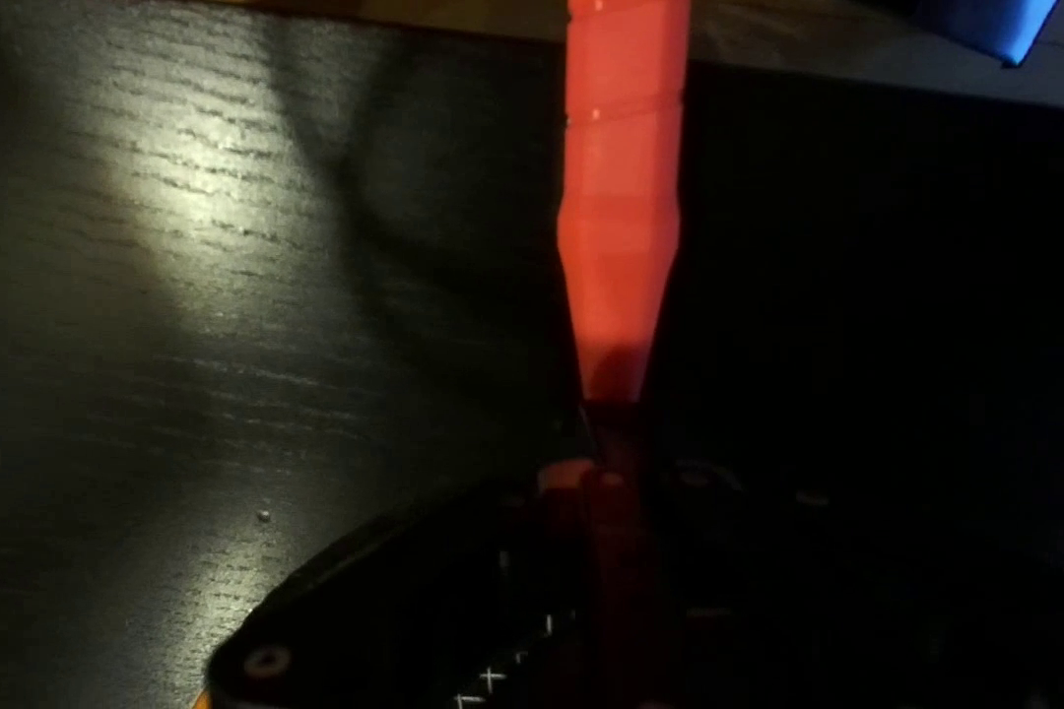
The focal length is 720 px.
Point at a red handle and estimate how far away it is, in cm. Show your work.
Pixel: (627, 32)
Endpoints: (564, 196), (677, 202)
Apparent span = √((677 − 564)² + (202 − 196)²) = 113 px
Physical span ≈ 2.4 cm
Depth = focal length × physical span / apparent span = 720 × 2.4 / 113 = 15.3 cm
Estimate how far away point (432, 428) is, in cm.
20.1
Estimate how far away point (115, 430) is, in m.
0.21
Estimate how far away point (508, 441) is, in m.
0.20
